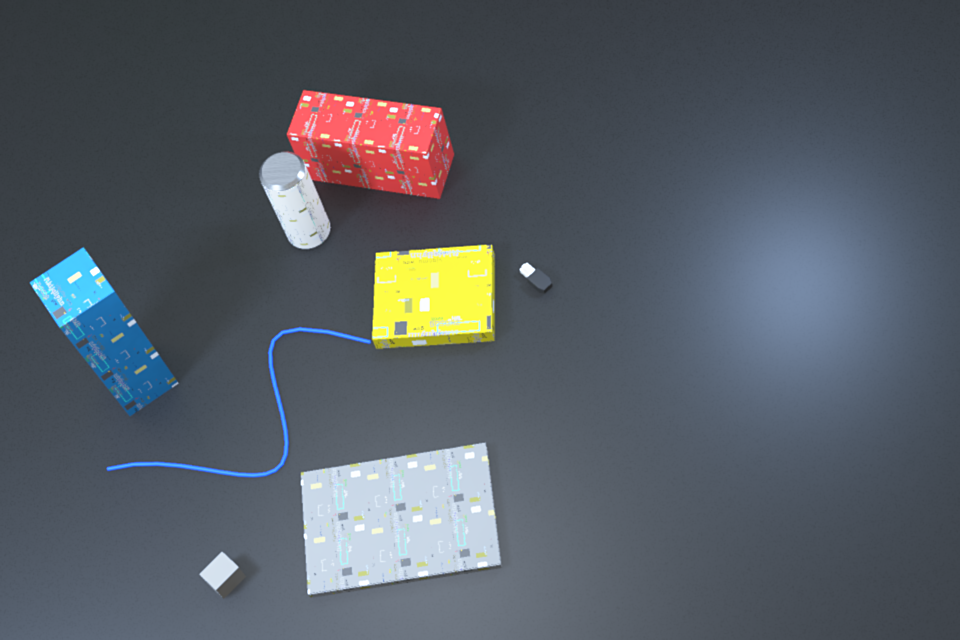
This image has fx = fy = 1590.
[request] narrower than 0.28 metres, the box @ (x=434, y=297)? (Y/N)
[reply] Y
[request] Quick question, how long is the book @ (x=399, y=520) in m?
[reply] 0.20 metres
